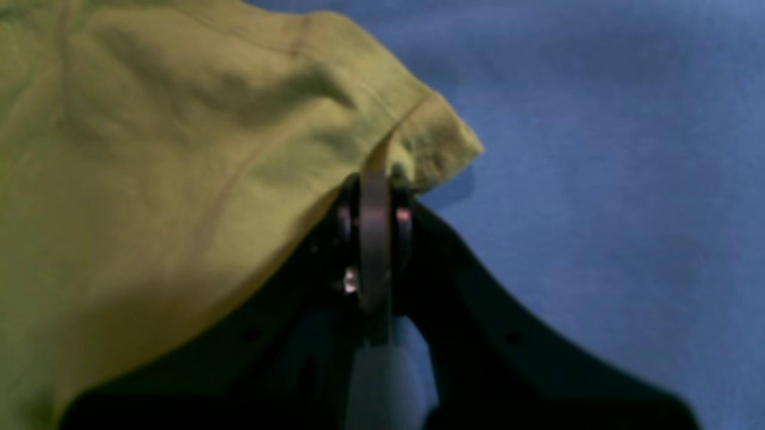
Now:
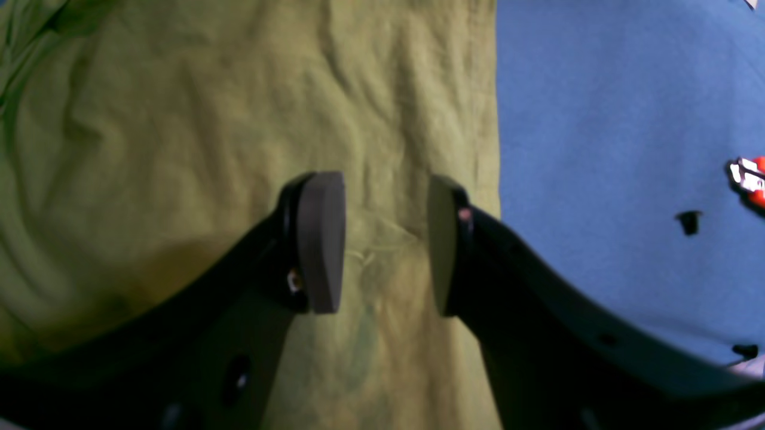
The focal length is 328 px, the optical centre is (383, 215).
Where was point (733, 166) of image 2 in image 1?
out of view
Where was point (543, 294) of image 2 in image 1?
on the gripper
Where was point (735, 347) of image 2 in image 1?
out of view
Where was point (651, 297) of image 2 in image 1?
out of view
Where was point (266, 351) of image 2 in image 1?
on the gripper
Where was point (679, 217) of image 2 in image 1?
out of view
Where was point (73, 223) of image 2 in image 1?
out of view
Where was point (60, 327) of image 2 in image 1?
out of view
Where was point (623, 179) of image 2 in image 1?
out of view
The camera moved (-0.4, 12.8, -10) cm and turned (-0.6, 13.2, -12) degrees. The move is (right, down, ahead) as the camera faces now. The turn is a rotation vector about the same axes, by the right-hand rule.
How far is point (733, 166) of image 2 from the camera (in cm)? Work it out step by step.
Match in image 1: out of view, so can't triangulate
Estimated depth: about 21.1 cm
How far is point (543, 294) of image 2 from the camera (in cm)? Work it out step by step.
Match in image 1: it moves with the camera, so can't triangulate
Estimated depth: about 6.3 cm
